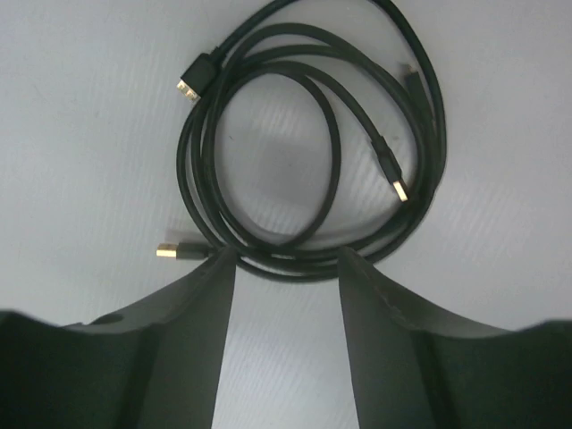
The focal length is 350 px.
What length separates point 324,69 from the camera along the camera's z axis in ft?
0.65

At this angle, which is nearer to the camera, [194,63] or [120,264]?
[194,63]

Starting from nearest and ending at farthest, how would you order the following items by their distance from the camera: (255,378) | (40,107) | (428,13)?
(428,13) < (40,107) < (255,378)

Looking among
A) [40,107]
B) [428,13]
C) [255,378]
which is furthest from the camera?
[255,378]

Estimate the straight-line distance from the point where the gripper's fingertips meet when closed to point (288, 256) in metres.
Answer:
0.07

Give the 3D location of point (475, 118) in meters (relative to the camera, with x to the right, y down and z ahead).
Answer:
(0.109, -0.058, 0.200)

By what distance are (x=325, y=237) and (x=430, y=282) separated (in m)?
0.08

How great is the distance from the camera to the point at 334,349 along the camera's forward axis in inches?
9.67

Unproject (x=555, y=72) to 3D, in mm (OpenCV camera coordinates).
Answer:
(149, -81, 191)

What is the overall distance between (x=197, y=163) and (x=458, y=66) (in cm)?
15.7

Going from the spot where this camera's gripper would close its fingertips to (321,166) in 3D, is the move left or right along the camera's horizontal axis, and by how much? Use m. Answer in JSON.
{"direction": "right", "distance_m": 0.022}

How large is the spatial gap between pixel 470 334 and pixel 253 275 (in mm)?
182

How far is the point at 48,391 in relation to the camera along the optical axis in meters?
0.04

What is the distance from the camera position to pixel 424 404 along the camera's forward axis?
0.06m

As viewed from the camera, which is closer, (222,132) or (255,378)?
(222,132)

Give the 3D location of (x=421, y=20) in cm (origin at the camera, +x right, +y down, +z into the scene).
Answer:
(7.3, -10.9, 18.9)

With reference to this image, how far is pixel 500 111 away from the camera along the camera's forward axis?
0.20 m

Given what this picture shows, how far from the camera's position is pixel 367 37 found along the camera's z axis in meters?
0.19

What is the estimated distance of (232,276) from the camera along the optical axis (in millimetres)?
148

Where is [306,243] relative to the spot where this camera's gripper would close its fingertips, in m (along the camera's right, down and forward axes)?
(0.014, -0.002, 0.075)

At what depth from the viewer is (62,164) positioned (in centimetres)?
22.2

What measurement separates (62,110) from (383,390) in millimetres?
235

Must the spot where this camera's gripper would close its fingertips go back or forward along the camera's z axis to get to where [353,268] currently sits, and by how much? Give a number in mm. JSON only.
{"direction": "back", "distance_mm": 32}

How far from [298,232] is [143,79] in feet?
0.43

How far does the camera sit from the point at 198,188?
20.5cm

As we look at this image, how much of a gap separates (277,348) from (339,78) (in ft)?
0.60
